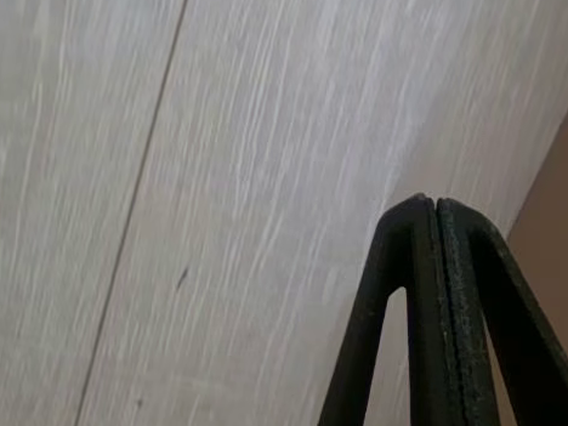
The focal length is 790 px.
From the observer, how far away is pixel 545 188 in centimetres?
29.6

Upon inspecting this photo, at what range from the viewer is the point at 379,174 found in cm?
29.7

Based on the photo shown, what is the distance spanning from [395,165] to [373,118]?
0.066ft

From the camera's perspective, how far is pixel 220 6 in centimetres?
27.6

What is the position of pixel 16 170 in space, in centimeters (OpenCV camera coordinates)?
(-9.0, -1.4, 28.0)

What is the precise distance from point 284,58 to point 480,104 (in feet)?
0.25

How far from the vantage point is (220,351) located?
30.5 cm

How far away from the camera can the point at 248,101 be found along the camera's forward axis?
0.28 m

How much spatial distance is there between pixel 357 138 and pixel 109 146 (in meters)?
0.09

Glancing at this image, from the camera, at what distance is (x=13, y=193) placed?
0.28 meters

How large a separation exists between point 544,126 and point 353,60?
0.260 feet

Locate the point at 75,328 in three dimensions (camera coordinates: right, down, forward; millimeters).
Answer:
(-75, 43, 296)

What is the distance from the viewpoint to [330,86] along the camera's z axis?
287 millimetres

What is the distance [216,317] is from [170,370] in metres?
0.03

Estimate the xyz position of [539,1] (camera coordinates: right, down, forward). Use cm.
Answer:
(9.5, -7.8, 28.8)

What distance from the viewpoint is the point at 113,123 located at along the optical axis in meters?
0.28

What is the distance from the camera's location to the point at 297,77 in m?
0.28
